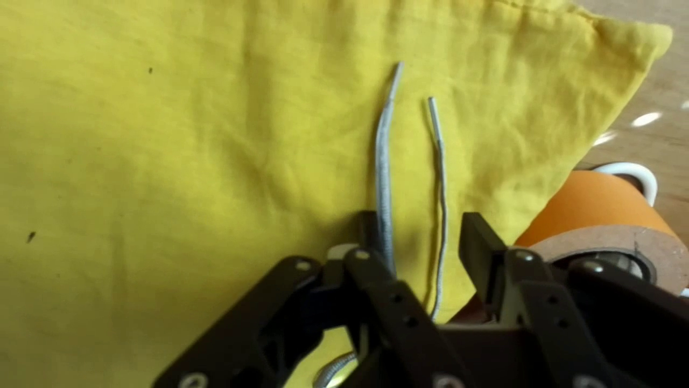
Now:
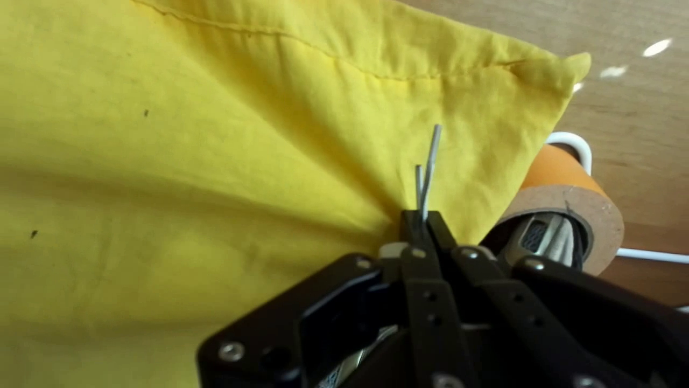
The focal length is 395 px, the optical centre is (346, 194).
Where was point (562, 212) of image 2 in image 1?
[628, 253]
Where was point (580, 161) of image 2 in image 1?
[643, 193]
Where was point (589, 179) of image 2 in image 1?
[659, 218]
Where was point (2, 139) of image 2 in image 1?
[38, 142]
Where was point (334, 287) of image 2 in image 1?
on the gripper
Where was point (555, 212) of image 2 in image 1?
[621, 253]
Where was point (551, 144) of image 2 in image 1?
[615, 175]
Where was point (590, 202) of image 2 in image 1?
[661, 245]
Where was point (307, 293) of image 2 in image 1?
on the gripper
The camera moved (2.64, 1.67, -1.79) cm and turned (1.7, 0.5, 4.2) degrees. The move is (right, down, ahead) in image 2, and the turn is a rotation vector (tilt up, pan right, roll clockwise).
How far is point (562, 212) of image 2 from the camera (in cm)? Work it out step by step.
In image 1: (628, 253)
Lens distortion: small
Without the rotation = (628, 253) rotated by (-1.7, -0.5, -4.2) degrees = (628, 244)
Parallax in x = 628 - 562 = 66 px
Pixels from centre = 628 - 346 = 282 px
Depth = (focal length · move right - pixels from centre · move ahead) / parallax = (395 · 2.64 - 282 · (-1.79)) / 66 = (1042.8 - (-504.78)) / 66 = 1547.58 / 66 = 23.4 cm
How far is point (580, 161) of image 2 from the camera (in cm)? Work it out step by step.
In image 1: (643, 193)
Lens distortion: small
Without the rotation = (643, 193) rotated by (-1.7, -0.5, -4.2) degrees = (637, 183)
Parallax in x = 637 - 580 = 57 px
Pixels from centre = 637 - 346 = 291 px
Depth = (focal length · move right - pixels from centre · move ahead) / parallax = (395 · 2.64 - 291 · (-1.79)) / 57 = (1042.8 - (-520.89)) / 57 = 1563.69 / 57 = 27.4 cm
